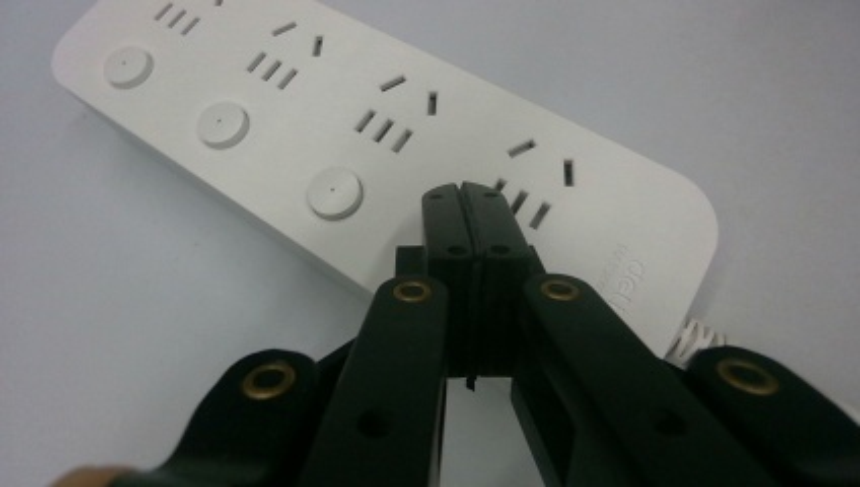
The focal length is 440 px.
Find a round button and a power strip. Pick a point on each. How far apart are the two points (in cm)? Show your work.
Round button: at (335, 195), depth ≈ 11.6 cm
Power strip: at (321, 120), depth ≈ 12.5 cm
Offset in the image plane ≈ 2.3 cm
Depth offset = 12.5 - 11.6 = 0.9 cm
Total distance = sqrt(offset in the image plane^2 + depth offset^2) = sqrt(2.3^2 + 0.9^2) = 2.5 cm
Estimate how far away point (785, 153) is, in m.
0.140
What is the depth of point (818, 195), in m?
0.135
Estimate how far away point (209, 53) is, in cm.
13.7
